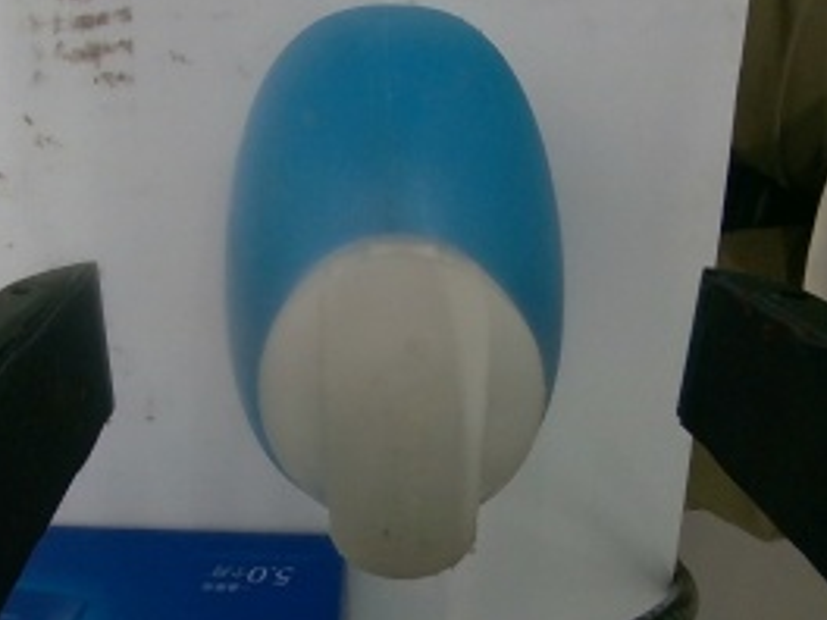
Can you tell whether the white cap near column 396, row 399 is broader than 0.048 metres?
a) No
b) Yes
a
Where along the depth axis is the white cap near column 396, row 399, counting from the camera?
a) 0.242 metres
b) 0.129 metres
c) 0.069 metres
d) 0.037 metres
c
